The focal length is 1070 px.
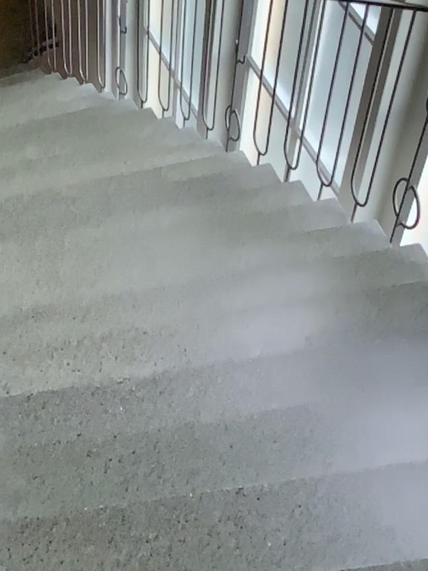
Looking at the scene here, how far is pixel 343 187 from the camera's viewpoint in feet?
14.2

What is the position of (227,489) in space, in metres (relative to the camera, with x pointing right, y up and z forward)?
(0.03, -0.43, 2.22)

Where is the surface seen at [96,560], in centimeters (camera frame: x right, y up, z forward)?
(-22, -52, 198)

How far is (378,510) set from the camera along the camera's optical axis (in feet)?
6.98

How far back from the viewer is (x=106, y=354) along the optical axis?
301cm

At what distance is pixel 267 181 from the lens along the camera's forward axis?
4.74 meters

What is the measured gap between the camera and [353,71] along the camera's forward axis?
4.40m

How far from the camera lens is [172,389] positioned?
273cm

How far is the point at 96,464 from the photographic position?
93.2 inches

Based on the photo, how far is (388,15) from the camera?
3944mm

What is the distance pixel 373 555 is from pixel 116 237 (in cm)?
233

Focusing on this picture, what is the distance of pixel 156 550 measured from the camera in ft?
6.58

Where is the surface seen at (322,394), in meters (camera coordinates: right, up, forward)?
(0.27, -0.27, 2.65)
